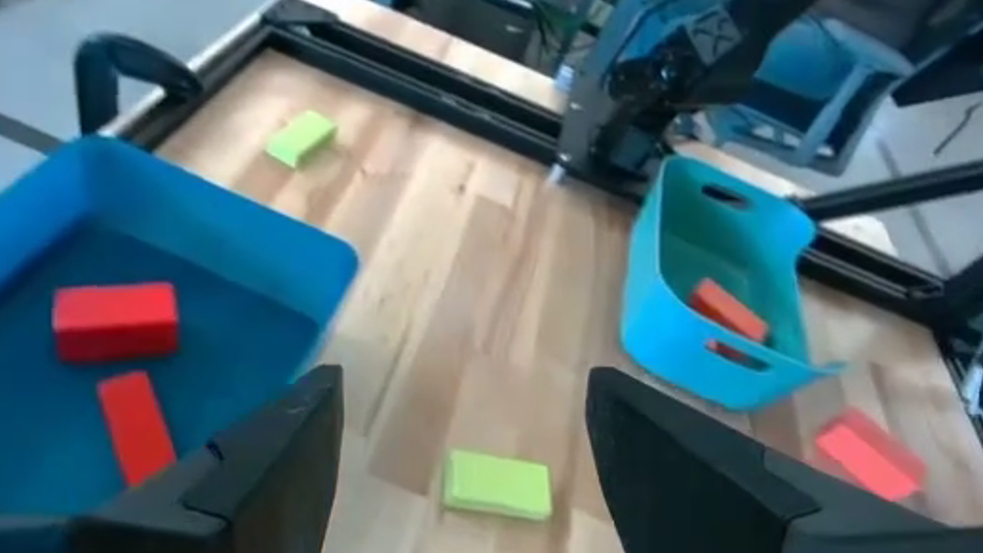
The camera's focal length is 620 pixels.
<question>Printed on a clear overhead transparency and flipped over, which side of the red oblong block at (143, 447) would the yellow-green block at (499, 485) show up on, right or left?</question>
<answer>left</answer>
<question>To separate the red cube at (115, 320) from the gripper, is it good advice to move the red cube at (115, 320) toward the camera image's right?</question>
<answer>no</answer>
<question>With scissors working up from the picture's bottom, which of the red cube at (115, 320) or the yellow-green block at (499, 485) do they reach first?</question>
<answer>the yellow-green block</answer>
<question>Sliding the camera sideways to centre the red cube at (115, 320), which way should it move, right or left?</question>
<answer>left</answer>
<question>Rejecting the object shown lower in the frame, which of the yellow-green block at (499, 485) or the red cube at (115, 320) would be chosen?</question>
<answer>the red cube</answer>
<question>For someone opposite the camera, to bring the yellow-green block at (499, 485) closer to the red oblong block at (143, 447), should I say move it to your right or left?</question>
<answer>right</answer>
